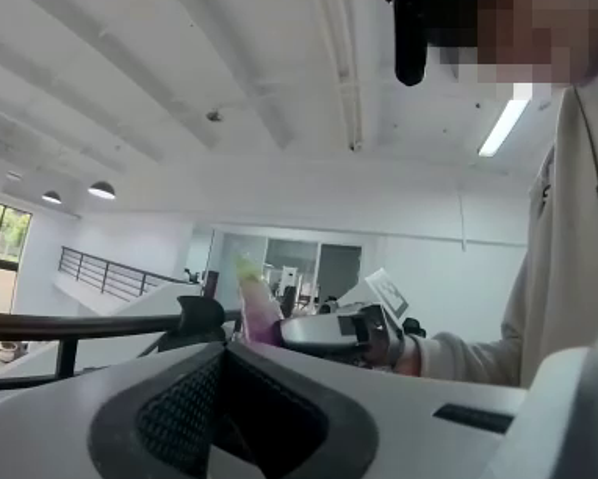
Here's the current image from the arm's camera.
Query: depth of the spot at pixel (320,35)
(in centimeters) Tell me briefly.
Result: From the viewpoint of this photo, the spot at pixel (320,35) is 191.0 cm away.
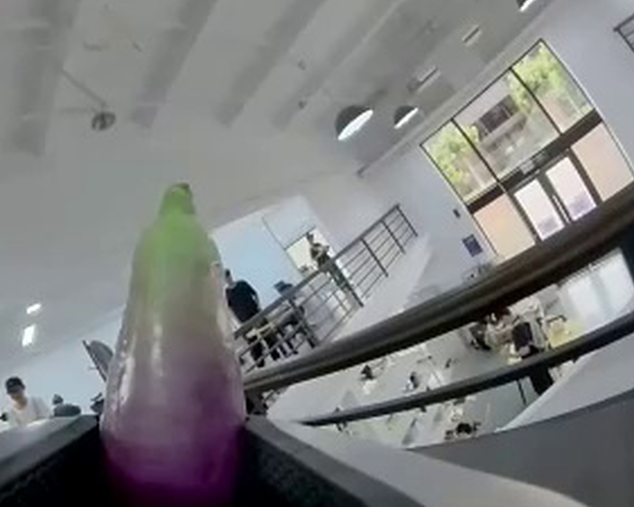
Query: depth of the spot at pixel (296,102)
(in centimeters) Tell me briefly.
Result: From the viewpoint of this photo, the spot at pixel (296,102) is 518.1 cm away.
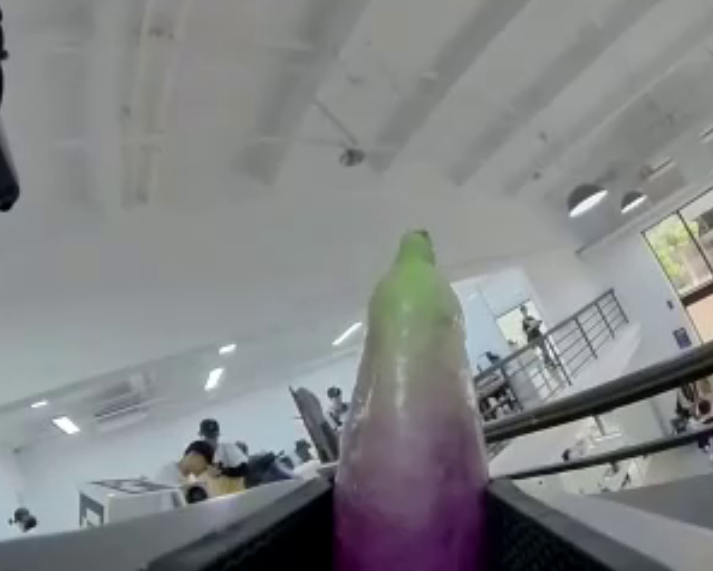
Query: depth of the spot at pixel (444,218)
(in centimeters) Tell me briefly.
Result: From the viewpoint of this photo, the spot at pixel (444,218) is 453.9 cm away.
